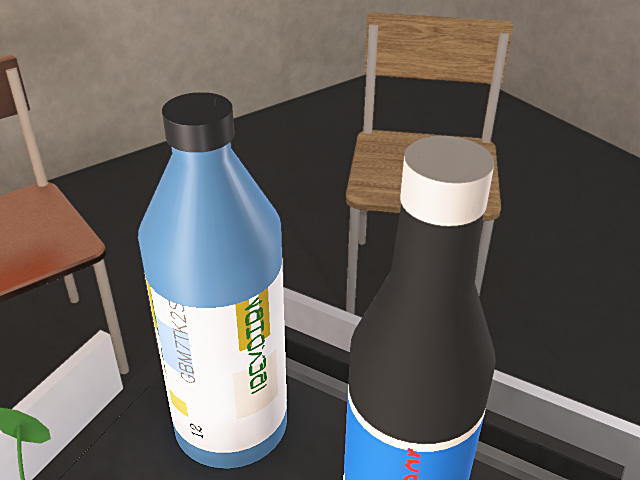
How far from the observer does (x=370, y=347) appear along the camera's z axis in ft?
0.930

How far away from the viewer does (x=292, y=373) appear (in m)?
0.520

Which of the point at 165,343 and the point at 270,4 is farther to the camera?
the point at 270,4

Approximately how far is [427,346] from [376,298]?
30 millimetres

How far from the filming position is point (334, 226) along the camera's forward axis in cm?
271.1

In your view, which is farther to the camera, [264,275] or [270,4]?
[270,4]

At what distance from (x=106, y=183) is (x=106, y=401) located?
73.40 inches

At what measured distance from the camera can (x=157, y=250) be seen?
327 mm

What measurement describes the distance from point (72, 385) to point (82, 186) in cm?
193.8

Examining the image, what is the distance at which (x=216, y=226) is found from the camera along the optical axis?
31.9cm

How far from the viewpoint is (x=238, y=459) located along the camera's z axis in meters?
0.410

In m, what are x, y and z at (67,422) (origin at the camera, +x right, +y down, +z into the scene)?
(-0.394, 0.285, 1.126)

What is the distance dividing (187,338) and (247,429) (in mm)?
77

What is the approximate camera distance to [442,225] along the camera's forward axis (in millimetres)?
242

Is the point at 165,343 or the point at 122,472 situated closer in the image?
the point at 165,343

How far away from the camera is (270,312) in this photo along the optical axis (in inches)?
14.12

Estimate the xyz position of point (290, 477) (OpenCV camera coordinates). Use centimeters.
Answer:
(-1.7, 13.5, 40.9)

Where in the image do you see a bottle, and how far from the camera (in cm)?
(216, 290), 32.9 cm
